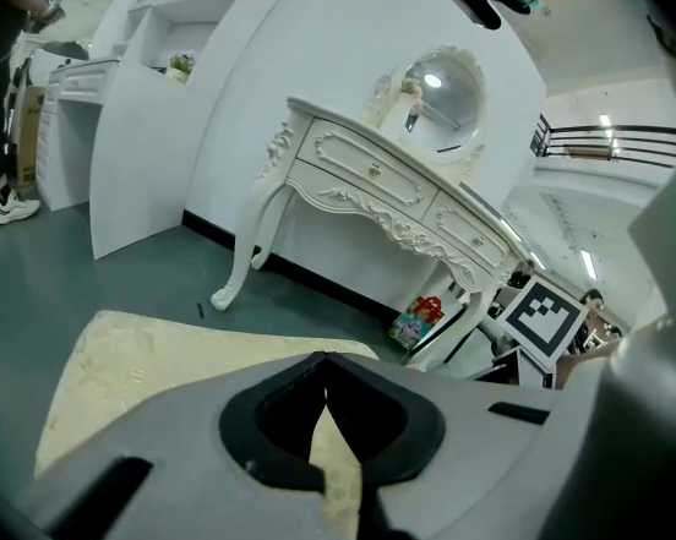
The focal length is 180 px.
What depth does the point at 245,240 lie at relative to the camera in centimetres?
53.2

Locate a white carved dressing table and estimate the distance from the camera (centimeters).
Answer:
[397, 185], 46.7 centimeters

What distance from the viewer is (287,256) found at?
1.020 m

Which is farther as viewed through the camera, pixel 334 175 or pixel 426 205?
pixel 426 205

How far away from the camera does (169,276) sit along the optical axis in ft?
1.975

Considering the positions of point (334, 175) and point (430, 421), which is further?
point (334, 175)

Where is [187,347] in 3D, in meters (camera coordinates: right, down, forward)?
(-0.126, 0.068, 0.123)

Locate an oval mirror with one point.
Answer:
[441,85]

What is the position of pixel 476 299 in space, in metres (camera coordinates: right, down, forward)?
(0.560, 0.122, 0.658)

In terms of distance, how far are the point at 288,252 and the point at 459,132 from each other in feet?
21.029

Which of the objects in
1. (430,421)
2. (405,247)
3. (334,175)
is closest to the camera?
(430,421)

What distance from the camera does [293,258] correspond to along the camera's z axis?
1.027 meters

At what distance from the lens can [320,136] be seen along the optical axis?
402mm

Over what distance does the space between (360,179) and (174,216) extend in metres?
1.064

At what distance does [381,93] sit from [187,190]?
44.83 inches

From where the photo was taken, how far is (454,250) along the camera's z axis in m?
0.548

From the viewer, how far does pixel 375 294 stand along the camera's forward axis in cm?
114.2

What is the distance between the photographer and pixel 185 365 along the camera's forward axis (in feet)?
0.362

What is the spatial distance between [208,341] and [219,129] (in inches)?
42.95
